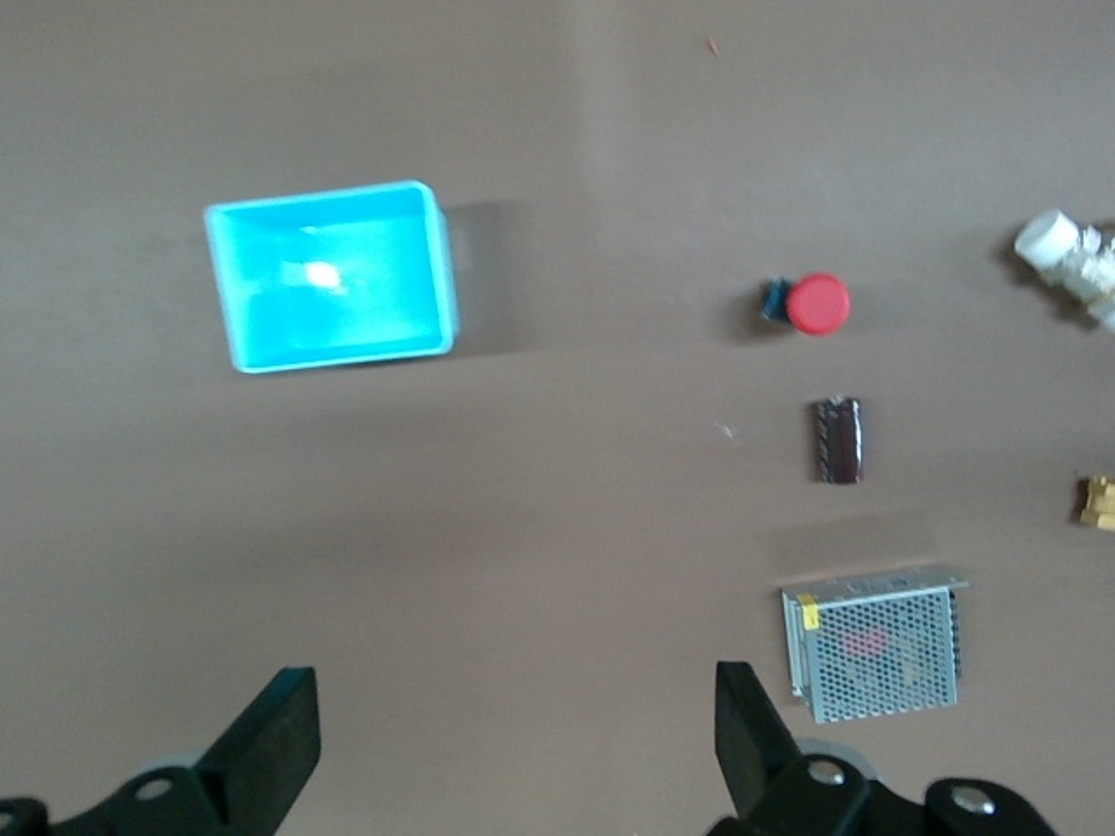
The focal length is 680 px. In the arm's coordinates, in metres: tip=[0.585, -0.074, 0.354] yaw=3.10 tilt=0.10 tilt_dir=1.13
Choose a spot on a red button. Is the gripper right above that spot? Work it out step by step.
Red button: at (819, 305)
Where the gripper would land: (568, 421)
Error right in the image ≈ 0.162 m
Error up in the image ≈ 0.086 m
Image right, in the arm's axes = (cos(yaw), sin(yaw)) = (cos(3.10), sin(3.10)) = (-0.999, 0.042)
Image up, in the arm's axes = (-sin(yaw), cos(yaw)) = (-0.042, -0.999)
Move = error right × image right + error up × image up = 0.162 × (-0.999, 0.042) + 0.086 × (-0.042, -0.999) = (-0.165, -0.079) m
Target = tip + move = (0.585, -0.074) + (-0.165, -0.079) = (0.420, -0.153) m
Length of the move = √((-0.165)² + (-0.079)²) = 0.183 m
Lined up (within 0.02 m)? 0.183 ≥ 0.02, so no
